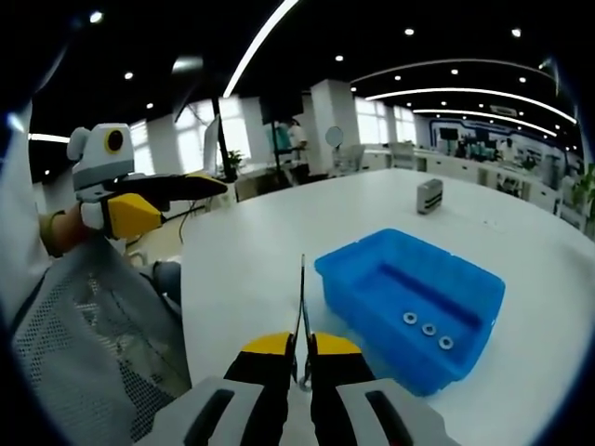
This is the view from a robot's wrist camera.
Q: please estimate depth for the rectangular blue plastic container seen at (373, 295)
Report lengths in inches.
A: 7.9 in
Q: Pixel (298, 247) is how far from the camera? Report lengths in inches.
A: 13.0 in
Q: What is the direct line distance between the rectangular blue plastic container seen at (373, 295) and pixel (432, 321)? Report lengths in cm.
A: 7.4 cm
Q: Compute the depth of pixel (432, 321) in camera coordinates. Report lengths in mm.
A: 150 mm
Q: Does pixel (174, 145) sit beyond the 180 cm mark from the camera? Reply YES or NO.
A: YES
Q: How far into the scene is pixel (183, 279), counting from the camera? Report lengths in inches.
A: 11.1 in
